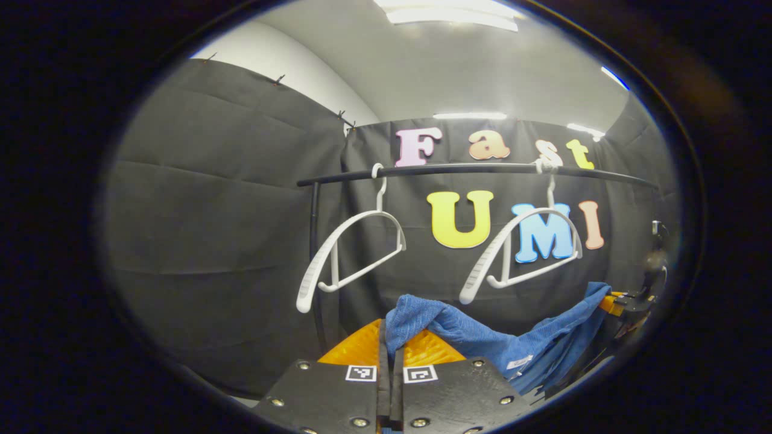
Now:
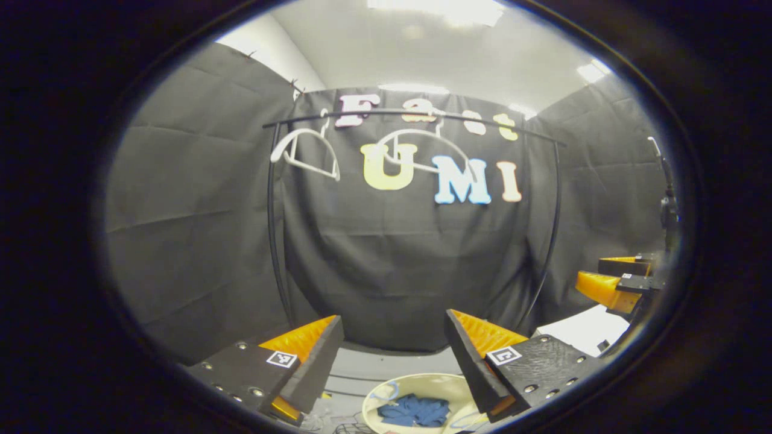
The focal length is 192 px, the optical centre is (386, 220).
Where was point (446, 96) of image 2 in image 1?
[512, 122]
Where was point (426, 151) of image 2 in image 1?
[502, 197]
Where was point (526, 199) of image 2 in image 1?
[607, 242]
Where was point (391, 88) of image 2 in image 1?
[450, 117]
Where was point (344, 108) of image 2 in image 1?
[402, 147]
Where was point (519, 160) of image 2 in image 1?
[600, 196]
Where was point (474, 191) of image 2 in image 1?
[558, 244]
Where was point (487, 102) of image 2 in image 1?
[555, 126]
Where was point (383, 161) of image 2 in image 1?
[455, 213]
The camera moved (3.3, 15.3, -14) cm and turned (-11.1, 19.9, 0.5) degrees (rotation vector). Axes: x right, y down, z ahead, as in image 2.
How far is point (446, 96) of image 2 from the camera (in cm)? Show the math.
Same point in image 1: (512, 122)
Lens distortion: too large to triangulate
Depth ≈ 109.6 cm
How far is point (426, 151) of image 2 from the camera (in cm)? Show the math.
Same point in image 1: (502, 197)
Lens distortion: too large to triangulate
Depth ≈ 107.2 cm
